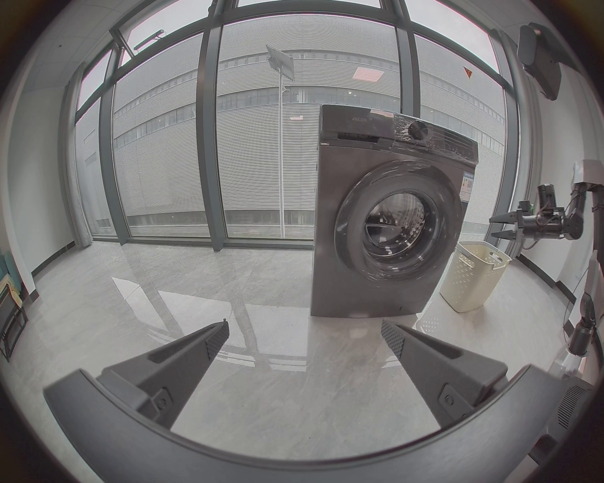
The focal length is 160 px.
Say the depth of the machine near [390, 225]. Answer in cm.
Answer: Around 54.3 cm.
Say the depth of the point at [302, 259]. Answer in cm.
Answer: Around 121.0 cm.
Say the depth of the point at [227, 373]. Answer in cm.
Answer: Around 47.0 cm.
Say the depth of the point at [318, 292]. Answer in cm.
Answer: Around 65.2 cm.
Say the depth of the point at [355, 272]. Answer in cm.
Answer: Around 59.6 cm.
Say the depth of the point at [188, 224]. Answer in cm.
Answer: Around 136.1 cm.
